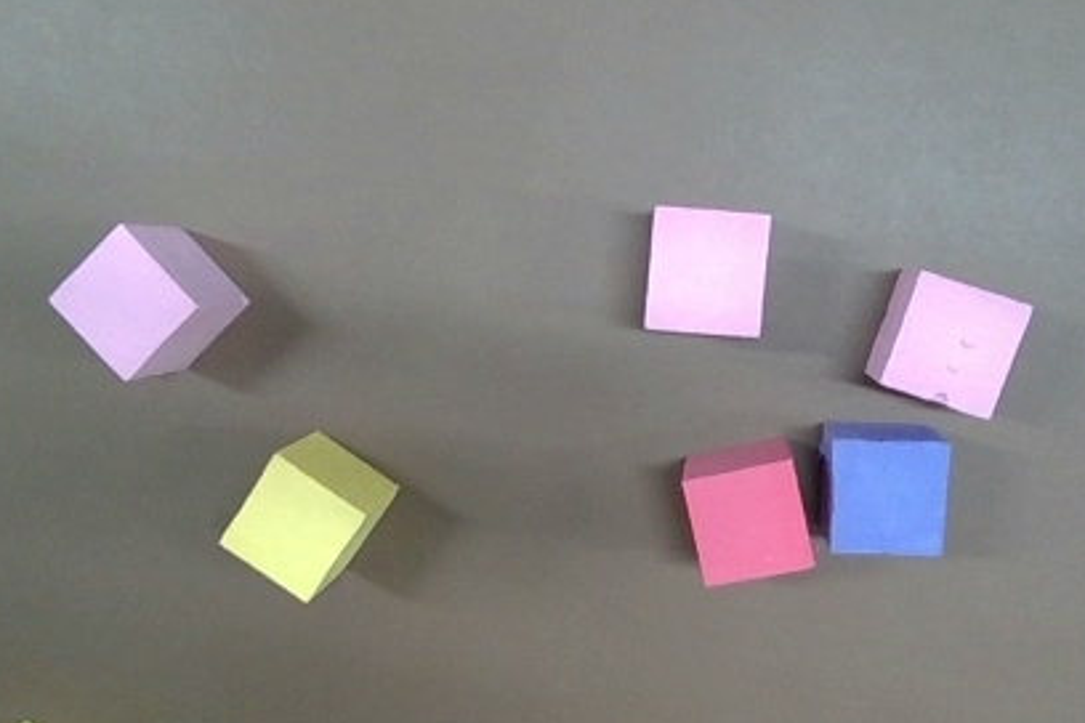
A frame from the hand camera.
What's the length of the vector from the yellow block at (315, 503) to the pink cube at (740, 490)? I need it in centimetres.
Just about 22.8 centimetres.

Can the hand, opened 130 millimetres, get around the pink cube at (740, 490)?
yes

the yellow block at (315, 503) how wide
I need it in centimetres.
Close to 6.3 centimetres.

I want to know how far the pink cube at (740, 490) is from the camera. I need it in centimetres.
Roughly 53.8 centimetres.

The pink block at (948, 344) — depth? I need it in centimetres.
Its depth is about 51.9 centimetres.

